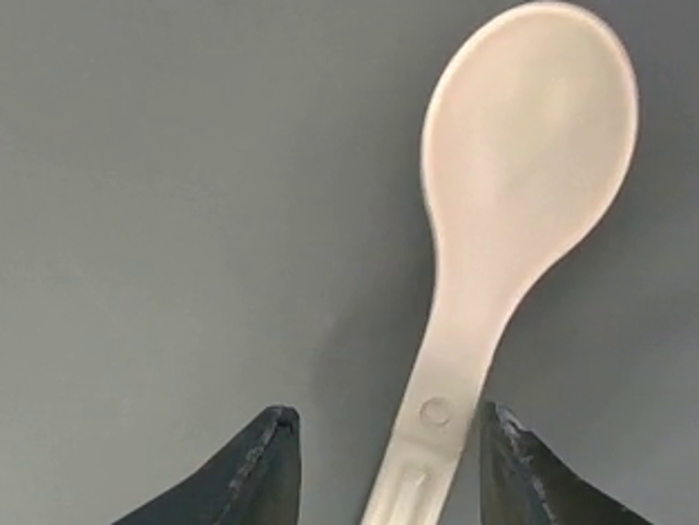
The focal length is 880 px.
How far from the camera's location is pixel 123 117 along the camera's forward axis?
16.6 cm

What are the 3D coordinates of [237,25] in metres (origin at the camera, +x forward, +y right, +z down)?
(0.161, -0.020, -0.043)

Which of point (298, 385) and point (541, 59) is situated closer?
point (541, 59)

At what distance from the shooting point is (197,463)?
172 mm

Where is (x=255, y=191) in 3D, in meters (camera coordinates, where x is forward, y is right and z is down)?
(0.164, -0.017, -0.013)

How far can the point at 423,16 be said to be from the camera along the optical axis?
0.156 metres

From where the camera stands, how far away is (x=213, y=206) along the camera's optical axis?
166 mm

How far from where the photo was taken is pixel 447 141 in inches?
5.67

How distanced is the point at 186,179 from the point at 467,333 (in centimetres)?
6.0

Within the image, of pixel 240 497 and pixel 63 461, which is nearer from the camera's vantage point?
pixel 240 497

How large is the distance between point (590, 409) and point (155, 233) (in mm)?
88

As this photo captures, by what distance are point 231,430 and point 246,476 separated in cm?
6.4

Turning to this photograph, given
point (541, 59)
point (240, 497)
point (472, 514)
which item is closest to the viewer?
point (240, 497)

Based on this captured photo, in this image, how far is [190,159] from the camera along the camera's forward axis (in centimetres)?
16.5

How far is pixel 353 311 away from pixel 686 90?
0.070 m

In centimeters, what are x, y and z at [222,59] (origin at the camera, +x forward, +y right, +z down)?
(16.2, -2.3, -3.7)

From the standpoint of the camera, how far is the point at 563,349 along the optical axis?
0.518 feet

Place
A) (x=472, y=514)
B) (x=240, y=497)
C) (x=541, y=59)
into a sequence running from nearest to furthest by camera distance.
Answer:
(x=240, y=497) → (x=541, y=59) → (x=472, y=514)

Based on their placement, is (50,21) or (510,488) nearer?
(510,488)

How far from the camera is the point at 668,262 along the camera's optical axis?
15.3 cm

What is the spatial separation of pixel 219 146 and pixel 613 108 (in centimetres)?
7.0

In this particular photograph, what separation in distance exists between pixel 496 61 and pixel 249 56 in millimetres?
47

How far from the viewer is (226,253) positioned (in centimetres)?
16.6
